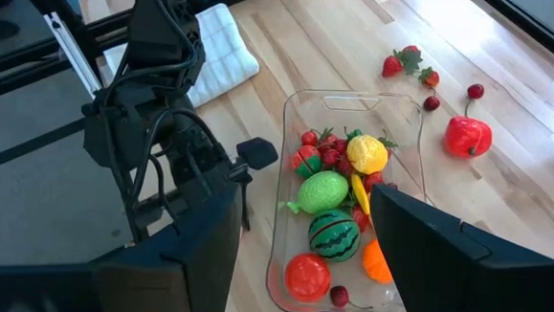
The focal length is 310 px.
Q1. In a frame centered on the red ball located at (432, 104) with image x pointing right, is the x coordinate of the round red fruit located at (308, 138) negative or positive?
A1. Negative.

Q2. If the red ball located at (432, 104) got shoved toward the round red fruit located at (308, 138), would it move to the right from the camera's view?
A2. No.

